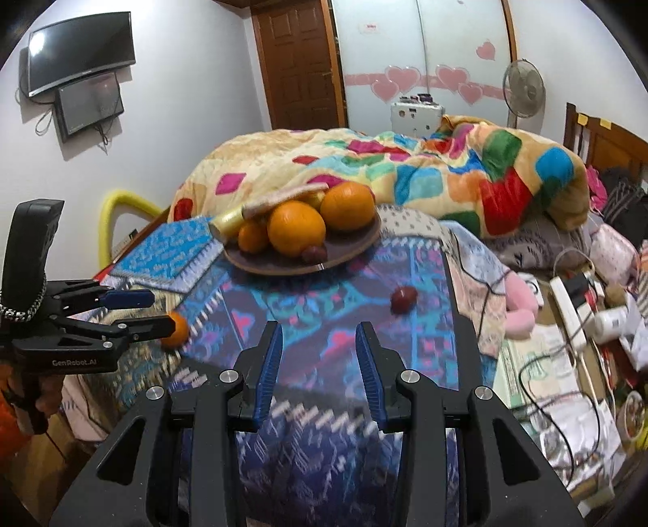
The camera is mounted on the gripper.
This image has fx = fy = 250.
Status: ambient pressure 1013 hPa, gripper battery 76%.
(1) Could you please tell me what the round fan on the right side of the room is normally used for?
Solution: It is normally used to move air and keep people cool.
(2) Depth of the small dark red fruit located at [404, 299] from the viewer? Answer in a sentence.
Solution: Along the camera's viewing axis, the small dark red fruit located at [404, 299] is 7.8 inches out.
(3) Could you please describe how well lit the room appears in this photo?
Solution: The room appears fairly well lit, with bright white walls and clearly visible colours.
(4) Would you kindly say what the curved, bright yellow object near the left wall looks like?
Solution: It looks like a bent yellow tube or the curved frame of a piece of furniture.
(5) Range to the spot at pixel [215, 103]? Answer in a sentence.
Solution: From the look of it, the spot at pixel [215, 103] is 66.9 inches from the camera.
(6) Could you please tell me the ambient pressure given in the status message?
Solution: The ambient pressure is 1013 hPa.
